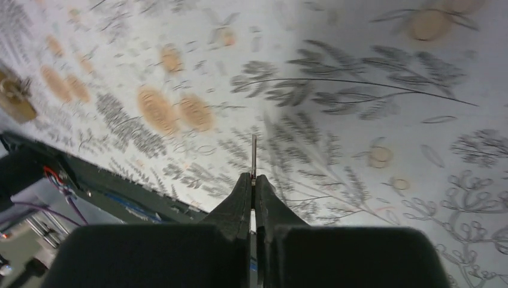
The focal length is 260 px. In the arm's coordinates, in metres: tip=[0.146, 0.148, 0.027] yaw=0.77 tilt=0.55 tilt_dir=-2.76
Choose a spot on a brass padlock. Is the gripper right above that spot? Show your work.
Brass padlock: pixel (16, 106)
Spot straight below the gripper: (273, 155)
Gap right in the picture ≈ -0.370 m
Gap up in the picture ≈ -0.058 m (as if seen from straight overhead; perspective puts the point's pixel above the landing spot)
Picture right, in the arm's axes = (cos(yaw), sin(yaw)) = (cos(0.77), sin(0.77)) = (0.718, 0.696)
Picture up, in the arm's axes = (-sin(yaw), cos(yaw)) = (-0.696, 0.718)
Move = gap right · picture right + gap up · picture up = -0.370 · (0.718, 0.696) + (-0.058) · (-0.696, 0.718) = (-0.225, -0.299) m
Target = tip + move = (0.146, 0.148) + (-0.225, -0.299) = (-0.079, -0.151) m
Distance to move = √((-0.225)² + (-0.299)²) = 0.374 m
Lined up (within 0.02 m)? 0.374 ≥ 0.02, so no
